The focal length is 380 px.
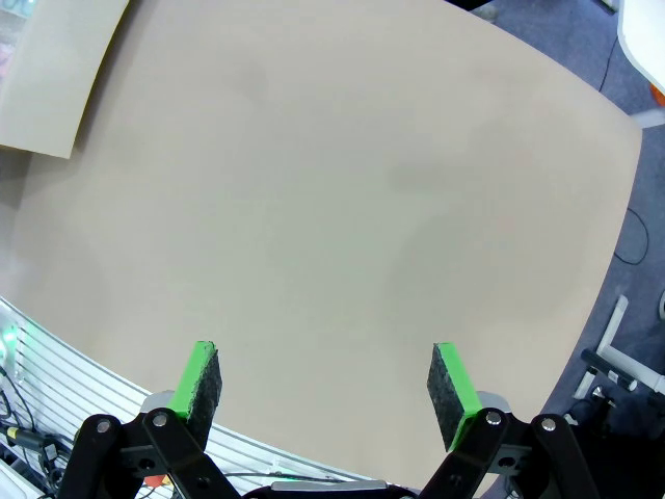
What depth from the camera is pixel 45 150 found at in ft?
1.12

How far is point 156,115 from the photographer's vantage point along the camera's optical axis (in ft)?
1.27

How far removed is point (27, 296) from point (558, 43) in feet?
5.90

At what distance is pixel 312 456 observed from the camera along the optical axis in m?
0.45

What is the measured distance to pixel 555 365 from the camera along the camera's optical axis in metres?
0.42

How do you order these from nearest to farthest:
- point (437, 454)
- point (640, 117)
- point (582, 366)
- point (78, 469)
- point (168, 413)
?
1. point (78, 469)
2. point (168, 413)
3. point (437, 454)
4. point (640, 117)
5. point (582, 366)

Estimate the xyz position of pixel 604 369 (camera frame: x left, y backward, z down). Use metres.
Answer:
(-1.042, -1.138, 0.435)

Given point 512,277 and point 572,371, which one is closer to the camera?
point 512,277

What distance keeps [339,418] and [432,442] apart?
130 millimetres

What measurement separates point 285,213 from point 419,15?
0.28 meters

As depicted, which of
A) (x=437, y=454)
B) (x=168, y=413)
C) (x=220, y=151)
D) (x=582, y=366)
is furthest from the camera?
(x=582, y=366)

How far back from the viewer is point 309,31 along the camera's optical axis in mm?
372

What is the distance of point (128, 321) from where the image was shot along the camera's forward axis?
0.42 m

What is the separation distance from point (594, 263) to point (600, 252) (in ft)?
0.06

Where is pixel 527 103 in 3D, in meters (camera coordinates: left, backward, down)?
(-0.233, -0.385, -0.183)

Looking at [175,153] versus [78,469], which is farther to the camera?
[175,153]

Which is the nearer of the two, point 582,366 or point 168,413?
point 168,413

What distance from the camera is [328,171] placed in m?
0.40

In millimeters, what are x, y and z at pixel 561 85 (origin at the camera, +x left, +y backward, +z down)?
(-288, -380, -215)

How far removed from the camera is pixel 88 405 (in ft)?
1.95

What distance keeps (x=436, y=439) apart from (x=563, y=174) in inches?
14.65

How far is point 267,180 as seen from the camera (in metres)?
0.40

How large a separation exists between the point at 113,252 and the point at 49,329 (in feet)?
0.59
